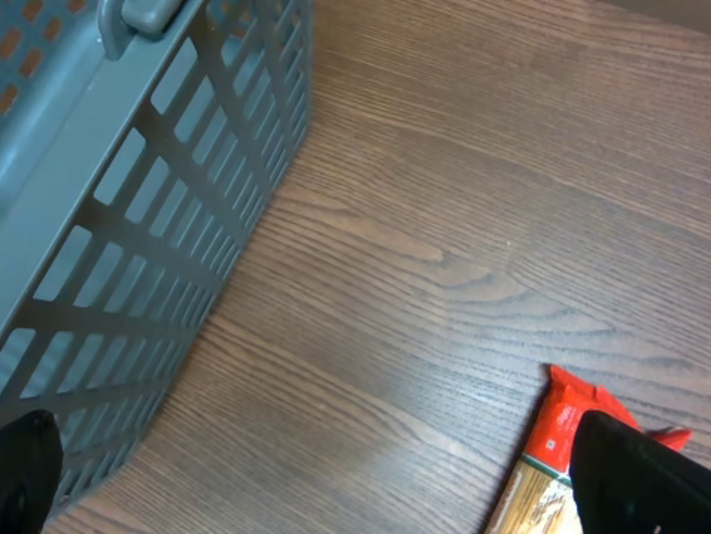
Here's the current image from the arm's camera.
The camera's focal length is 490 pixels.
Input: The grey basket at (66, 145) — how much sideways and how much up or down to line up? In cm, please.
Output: Left by 6.9 cm, then up by 4.3 cm
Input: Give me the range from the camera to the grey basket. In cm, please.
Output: Roughly 13.8 cm
